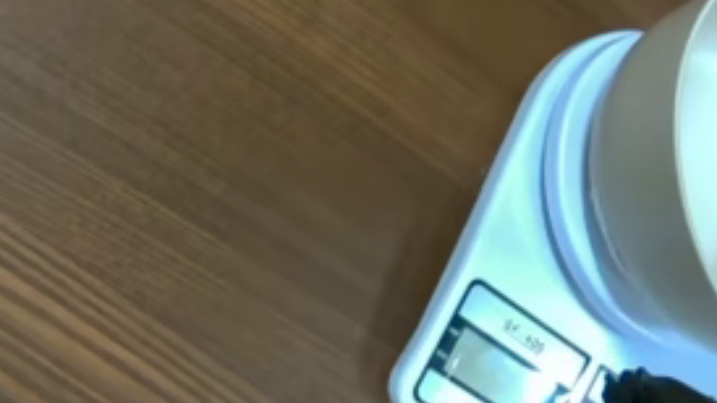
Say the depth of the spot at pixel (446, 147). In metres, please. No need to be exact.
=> 0.39
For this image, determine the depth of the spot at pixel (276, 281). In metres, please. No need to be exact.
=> 0.34
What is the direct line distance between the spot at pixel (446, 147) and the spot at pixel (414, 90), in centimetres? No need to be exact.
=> 3
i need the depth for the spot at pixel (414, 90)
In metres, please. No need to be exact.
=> 0.38
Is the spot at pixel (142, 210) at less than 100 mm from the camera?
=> nope
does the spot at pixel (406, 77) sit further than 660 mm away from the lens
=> nope
